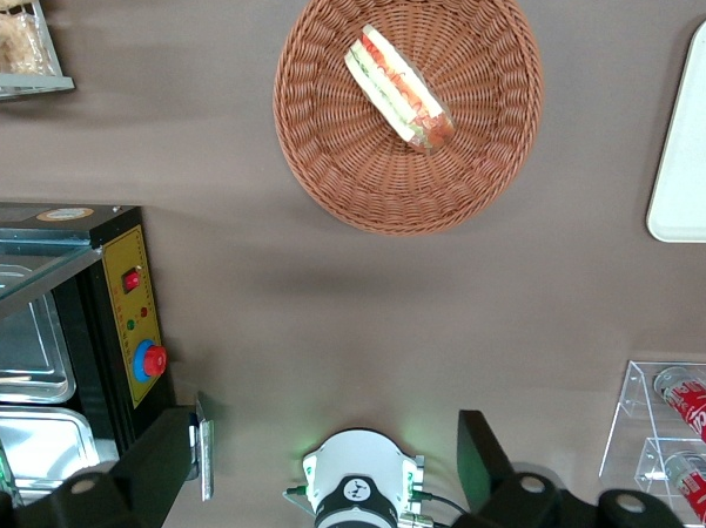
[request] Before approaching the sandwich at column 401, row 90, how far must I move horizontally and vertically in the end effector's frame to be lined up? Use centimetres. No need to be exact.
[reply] Right by 5 centimetres and up by 18 centimetres.
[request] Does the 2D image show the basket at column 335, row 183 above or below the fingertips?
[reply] Above.
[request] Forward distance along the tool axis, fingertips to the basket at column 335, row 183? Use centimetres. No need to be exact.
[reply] About 42 centimetres.
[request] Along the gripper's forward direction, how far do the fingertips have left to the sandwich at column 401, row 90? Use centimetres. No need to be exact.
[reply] About 32 centimetres.
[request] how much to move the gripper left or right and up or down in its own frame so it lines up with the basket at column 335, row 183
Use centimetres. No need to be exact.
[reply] Left by 2 centimetres and up by 9 centimetres.
